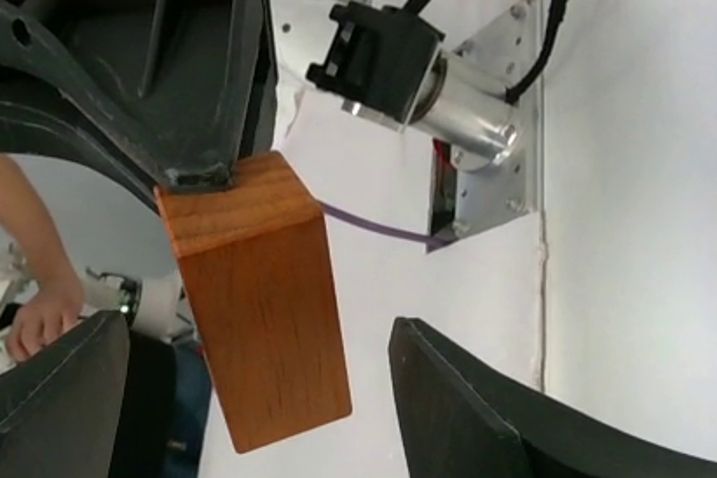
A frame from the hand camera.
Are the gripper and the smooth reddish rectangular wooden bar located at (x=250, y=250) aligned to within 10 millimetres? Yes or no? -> no
